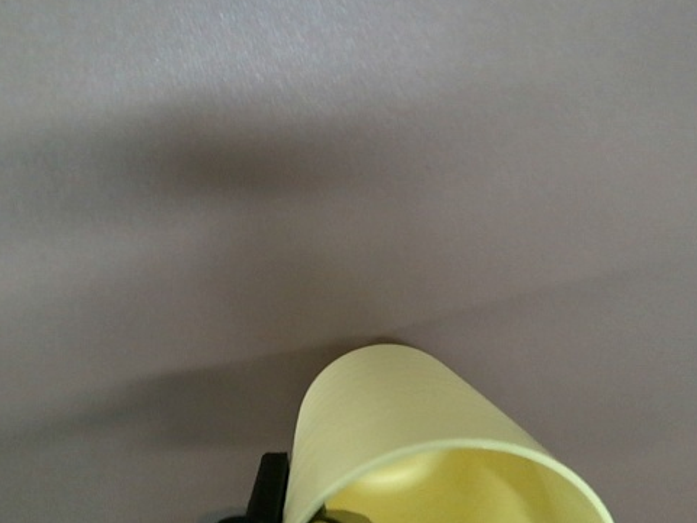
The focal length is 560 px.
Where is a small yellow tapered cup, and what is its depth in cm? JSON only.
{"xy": [399, 445], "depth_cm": 12.4}
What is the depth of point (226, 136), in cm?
17.6
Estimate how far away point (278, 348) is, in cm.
20.2
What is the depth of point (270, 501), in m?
0.134
